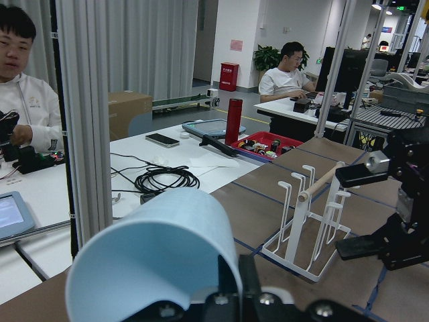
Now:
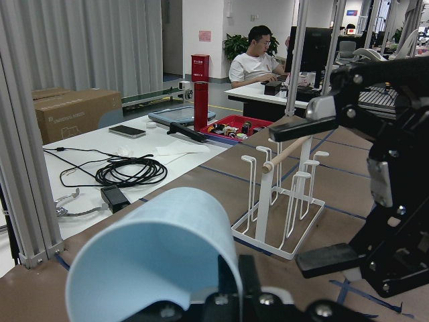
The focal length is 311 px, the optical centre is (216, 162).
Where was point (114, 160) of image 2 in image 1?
[152, 169]
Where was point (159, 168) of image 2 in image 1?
[192, 179]
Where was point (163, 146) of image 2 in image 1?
[196, 158]
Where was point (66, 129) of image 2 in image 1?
hidden
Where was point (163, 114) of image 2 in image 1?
[196, 125]
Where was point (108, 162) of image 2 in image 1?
[146, 170]
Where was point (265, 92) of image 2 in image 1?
[294, 109]
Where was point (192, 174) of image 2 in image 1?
[225, 189]
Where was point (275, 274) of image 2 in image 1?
[302, 294]
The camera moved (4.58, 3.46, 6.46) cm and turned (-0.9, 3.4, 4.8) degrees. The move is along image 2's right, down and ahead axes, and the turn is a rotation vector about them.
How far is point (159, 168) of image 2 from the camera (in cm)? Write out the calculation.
Match in image 1: (192, 179)
Lens distortion: small
Corrected for the turn = (192, 179) rotated by (0.9, -3.4, -4.8) degrees = (175, 177)
Parallax in x = 175 - 159 = 16 px
Pixels from centre = 175 - 216 = -41 px
Depth = (focal length * move right - pixels from centre * move ahead) / parallax = (311 * 4.58 - (-41) * 6.46) / 16 = (1424.38 - (-264.86)) / 16 = 1689.24 / 16 = 105.6 cm
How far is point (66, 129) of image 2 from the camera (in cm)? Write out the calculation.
Match in image 1: hidden, so can't triangulate
Estimated depth ~ 277.2 cm
